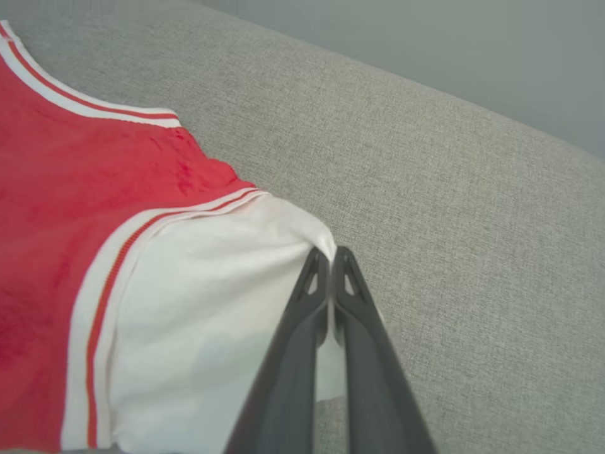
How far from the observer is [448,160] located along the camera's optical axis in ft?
0.719

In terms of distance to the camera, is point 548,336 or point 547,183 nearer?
point 548,336

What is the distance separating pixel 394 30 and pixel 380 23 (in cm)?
1.9

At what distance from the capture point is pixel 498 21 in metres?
0.330

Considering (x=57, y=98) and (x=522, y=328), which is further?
(x=57, y=98)

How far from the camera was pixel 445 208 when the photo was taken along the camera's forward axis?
201 mm

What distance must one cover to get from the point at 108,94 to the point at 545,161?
32.8 cm

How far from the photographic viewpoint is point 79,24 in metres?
0.230

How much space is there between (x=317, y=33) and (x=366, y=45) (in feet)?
0.241

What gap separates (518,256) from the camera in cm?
19.5

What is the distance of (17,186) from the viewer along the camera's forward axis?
17.0 centimetres

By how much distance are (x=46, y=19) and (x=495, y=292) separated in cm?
36.8

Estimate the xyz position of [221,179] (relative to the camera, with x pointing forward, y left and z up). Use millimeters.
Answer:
(183, 47, 28)

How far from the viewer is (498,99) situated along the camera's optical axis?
411mm

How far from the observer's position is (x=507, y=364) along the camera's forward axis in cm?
16.9

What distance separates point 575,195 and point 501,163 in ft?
0.214

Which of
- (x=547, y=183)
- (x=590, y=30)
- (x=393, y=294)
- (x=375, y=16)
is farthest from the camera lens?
(x=375, y=16)

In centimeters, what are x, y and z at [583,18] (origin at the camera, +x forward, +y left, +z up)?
(29.1, -29.2, 21.8)

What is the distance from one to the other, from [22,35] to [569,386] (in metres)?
0.429

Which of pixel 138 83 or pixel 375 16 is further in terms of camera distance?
pixel 375 16

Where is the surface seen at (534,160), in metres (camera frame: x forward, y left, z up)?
(0.235, -0.187, 0.053)

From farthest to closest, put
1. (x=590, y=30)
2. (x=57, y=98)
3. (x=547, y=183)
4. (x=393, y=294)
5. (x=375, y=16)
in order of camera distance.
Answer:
(x=375, y=16), (x=590, y=30), (x=547, y=183), (x=57, y=98), (x=393, y=294)

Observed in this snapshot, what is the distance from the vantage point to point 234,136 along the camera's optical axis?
0.203 metres
